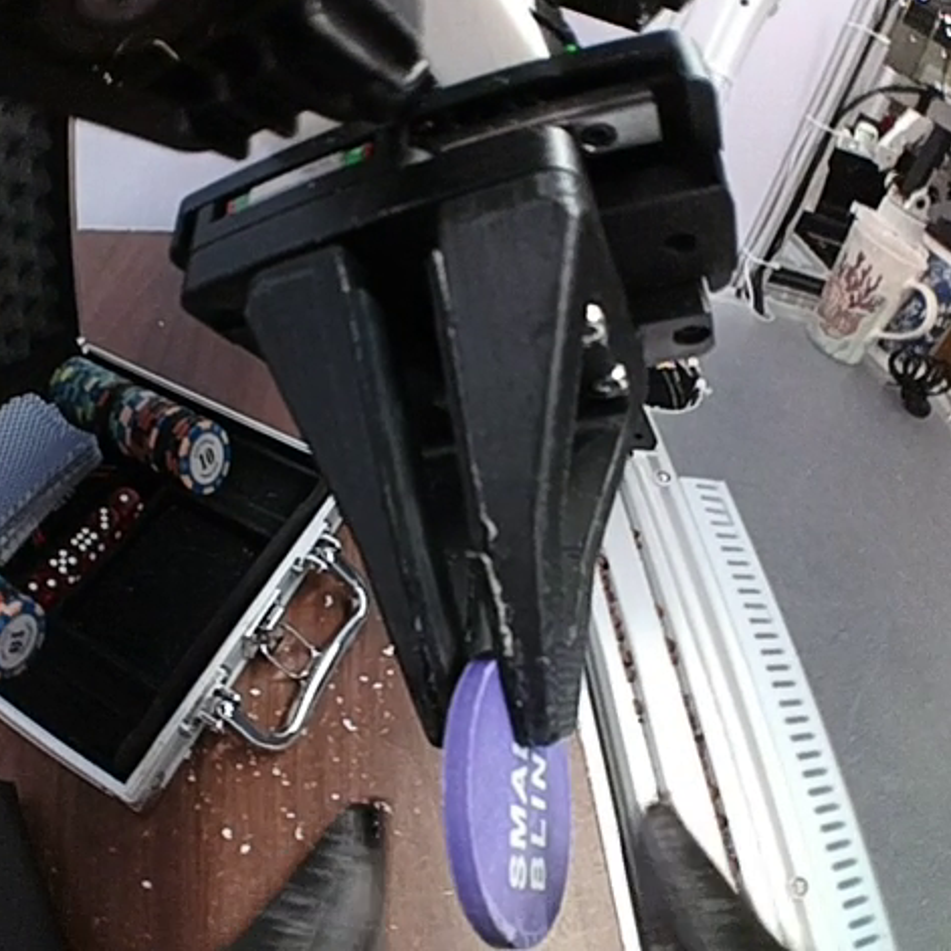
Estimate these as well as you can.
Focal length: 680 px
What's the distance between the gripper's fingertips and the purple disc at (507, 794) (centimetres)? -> Around 1.0 cm
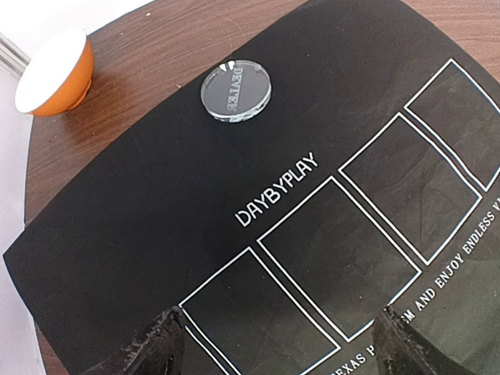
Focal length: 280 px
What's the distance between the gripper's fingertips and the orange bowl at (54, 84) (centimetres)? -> Around 30.1 cm
